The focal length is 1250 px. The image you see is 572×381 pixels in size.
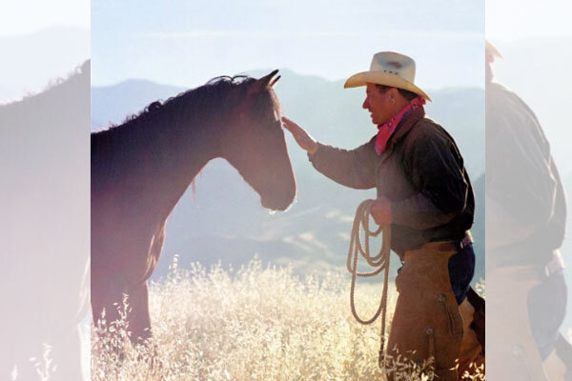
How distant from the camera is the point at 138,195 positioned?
8117 mm

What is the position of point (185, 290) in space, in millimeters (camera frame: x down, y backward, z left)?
(642, -8039, 648)

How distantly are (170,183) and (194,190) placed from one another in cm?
18

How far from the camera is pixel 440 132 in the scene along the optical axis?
756 cm

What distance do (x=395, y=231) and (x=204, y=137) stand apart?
141cm

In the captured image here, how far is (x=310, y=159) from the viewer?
793 centimetres

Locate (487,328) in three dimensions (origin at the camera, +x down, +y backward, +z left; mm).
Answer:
(876, -7937, -1283)

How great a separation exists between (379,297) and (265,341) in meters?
0.79

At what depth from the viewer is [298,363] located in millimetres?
7785

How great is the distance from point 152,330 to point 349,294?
50.8 inches

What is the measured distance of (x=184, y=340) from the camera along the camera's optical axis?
8016mm

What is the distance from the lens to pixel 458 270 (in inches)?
300

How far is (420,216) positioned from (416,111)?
2.17 feet

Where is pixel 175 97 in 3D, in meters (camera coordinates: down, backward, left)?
(-0.60, -8.05, 0.71)

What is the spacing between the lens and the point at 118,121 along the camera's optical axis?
8125mm

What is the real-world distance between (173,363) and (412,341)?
1557 millimetres

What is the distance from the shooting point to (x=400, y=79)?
7.69 m

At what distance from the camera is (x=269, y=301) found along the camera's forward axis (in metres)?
8.18
